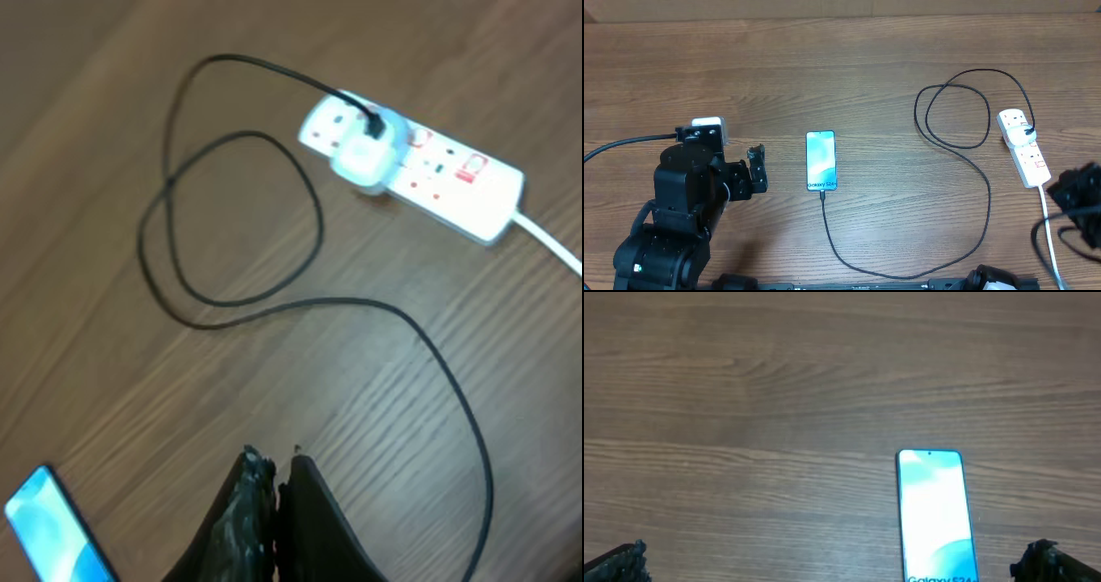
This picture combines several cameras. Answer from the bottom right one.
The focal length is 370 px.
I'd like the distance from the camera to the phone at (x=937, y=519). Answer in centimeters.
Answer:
about 40.3 centimeters
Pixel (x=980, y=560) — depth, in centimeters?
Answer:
about 39.6 centimeters
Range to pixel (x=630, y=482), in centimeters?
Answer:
about 38.8 centimeters
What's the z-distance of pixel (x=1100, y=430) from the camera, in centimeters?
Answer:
about 47.7 centimeters
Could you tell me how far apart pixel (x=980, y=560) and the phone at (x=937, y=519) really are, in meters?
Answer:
about 0.061 meters
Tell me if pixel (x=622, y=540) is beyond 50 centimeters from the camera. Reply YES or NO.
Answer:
NO
